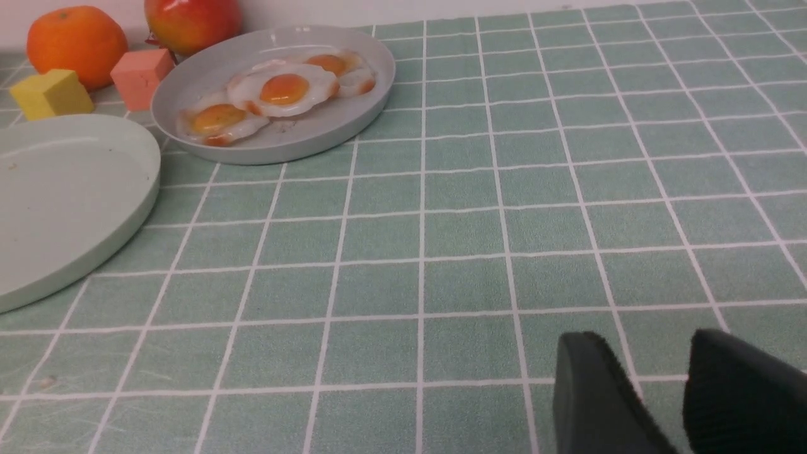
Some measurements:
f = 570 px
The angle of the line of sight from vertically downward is 48°.
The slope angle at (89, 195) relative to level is 3°.
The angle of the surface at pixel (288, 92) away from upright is 76°.
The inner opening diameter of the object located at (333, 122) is 17 cm.
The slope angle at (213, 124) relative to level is 7°.
